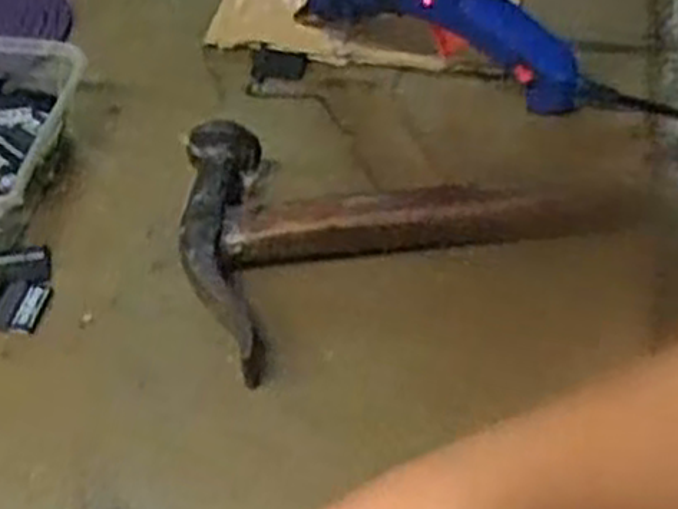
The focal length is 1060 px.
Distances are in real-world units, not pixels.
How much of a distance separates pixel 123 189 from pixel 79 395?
0.364ft

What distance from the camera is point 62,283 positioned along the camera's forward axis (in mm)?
450

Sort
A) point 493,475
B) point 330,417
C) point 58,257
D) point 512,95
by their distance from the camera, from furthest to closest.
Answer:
point 512,95, point 58,257, point 330,417, point 493,475

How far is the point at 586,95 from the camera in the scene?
494 millimetres

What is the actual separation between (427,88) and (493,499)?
288mm

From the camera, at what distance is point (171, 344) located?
425mm

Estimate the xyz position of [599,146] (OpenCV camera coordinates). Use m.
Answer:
(0.115, -0.048, 0.477)

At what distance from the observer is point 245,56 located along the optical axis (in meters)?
0.543

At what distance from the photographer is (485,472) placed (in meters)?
0.276

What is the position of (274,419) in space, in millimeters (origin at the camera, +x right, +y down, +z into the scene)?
(-24, 62, 403)

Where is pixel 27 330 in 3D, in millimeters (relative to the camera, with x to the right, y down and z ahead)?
(-128, 31, 433)

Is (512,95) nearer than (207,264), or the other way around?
(207,264)

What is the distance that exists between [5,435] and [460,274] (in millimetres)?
190

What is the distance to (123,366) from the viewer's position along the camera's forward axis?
16.60 inches

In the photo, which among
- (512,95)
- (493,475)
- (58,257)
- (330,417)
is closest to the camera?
(493,475)

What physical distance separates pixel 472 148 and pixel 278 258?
4.43 inches

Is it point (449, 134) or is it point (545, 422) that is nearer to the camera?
point (545, 422)

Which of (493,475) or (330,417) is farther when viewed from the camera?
(330,417)

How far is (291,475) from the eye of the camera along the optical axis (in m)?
0.389

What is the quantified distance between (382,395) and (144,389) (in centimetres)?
9.3

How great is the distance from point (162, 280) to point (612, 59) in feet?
0.804

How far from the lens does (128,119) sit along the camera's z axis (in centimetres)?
53.0

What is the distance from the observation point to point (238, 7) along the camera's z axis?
0.568m
